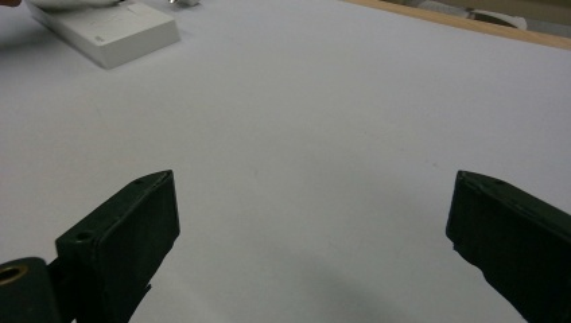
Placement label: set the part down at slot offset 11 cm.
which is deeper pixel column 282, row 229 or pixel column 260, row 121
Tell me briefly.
Pixel column 260, row 121, I'd say.
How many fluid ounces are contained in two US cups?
16 US fluid ounces.
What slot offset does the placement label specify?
The placement label specifies a slot offset of 11 cm.
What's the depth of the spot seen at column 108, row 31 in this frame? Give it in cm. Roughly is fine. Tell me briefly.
About 29 cm from the camera.
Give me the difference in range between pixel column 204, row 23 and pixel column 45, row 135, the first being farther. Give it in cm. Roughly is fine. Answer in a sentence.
Pixel column 204, row 23 is 14 cm farther back.
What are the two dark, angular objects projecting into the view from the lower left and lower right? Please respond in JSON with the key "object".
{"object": "gripper fingers"}
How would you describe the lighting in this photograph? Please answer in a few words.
Rather dim, with soft shadows.
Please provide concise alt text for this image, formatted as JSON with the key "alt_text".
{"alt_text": "A mostly empty pale work surface seen between two dark gripper fingers, with a white box-like object at the upper left."}
